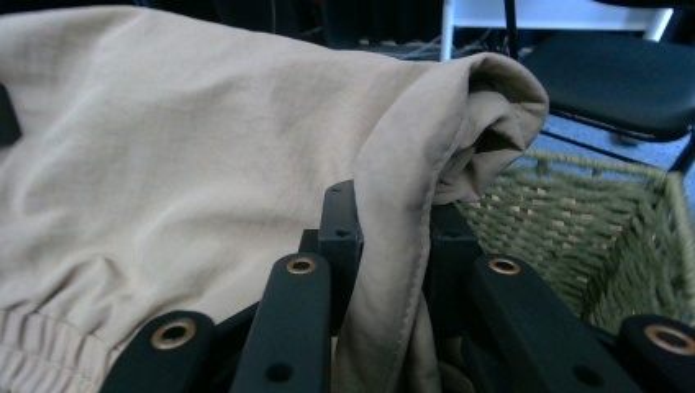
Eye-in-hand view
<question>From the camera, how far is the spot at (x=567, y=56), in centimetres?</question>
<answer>86</answer>
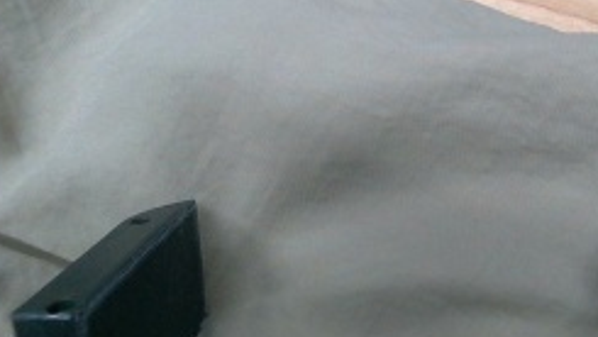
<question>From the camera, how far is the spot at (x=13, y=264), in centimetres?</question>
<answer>10</answer>
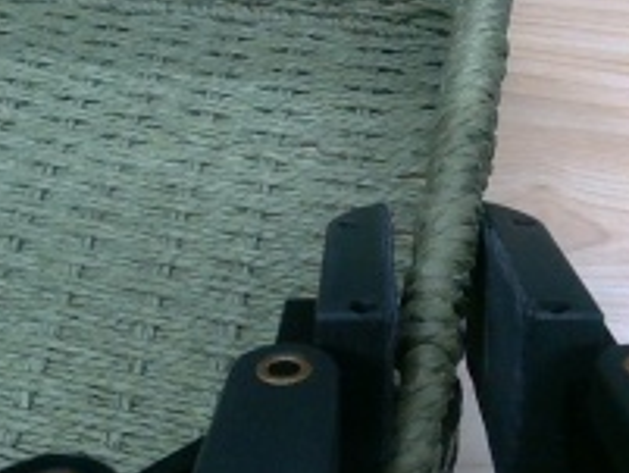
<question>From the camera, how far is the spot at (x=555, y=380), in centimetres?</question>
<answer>7</answer>
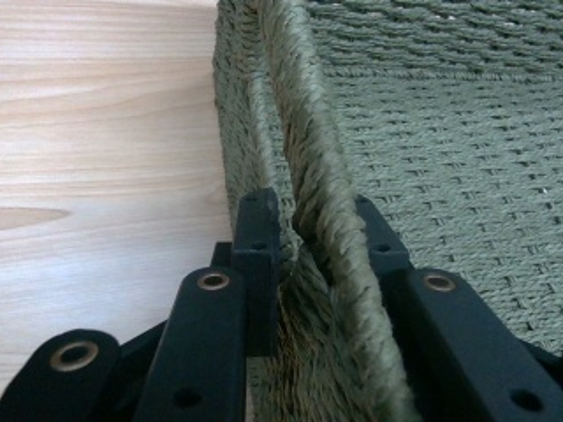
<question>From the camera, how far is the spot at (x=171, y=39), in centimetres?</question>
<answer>25</answer>
